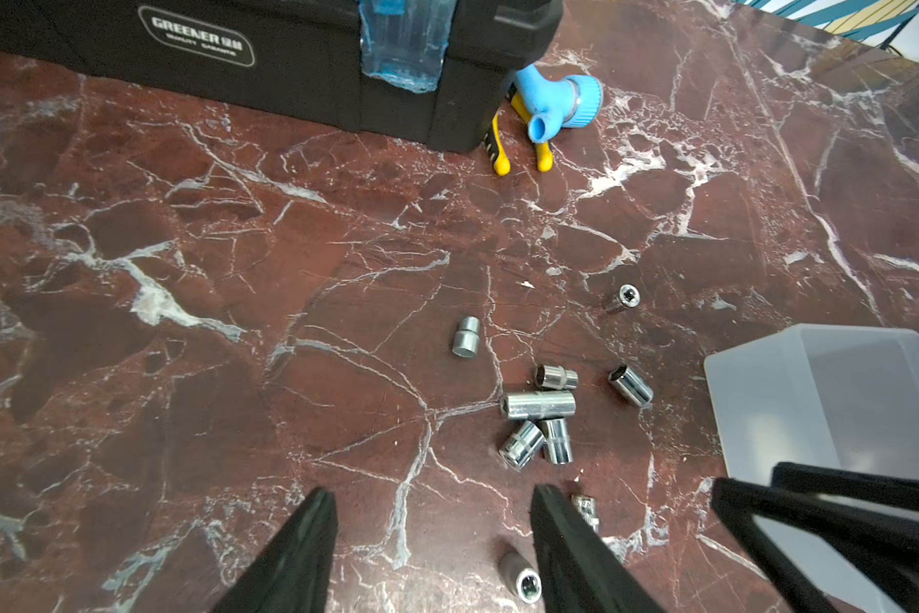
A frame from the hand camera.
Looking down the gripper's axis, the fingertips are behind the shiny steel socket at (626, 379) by 13 cm.
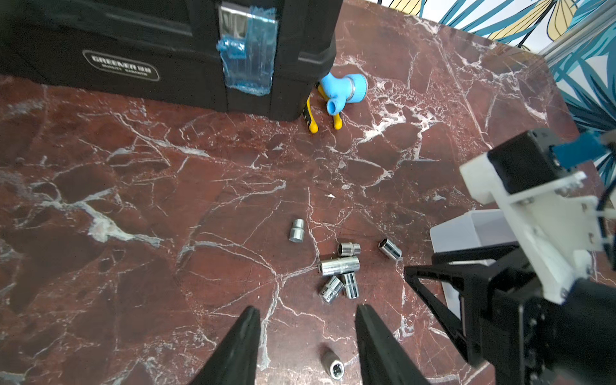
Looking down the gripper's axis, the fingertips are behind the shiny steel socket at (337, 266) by 12 cm.
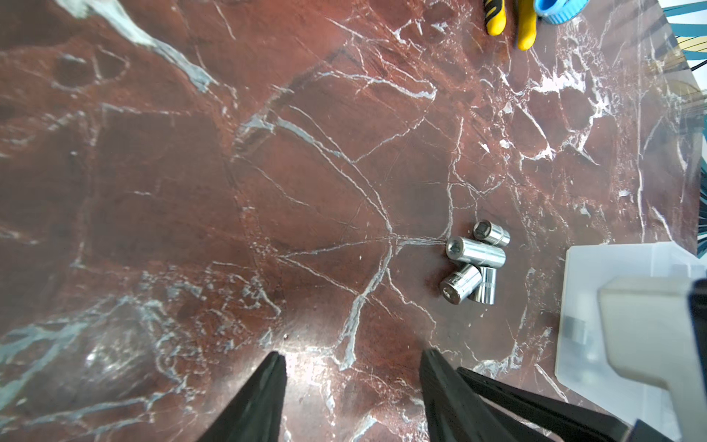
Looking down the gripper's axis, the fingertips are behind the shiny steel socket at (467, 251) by 8 cm.
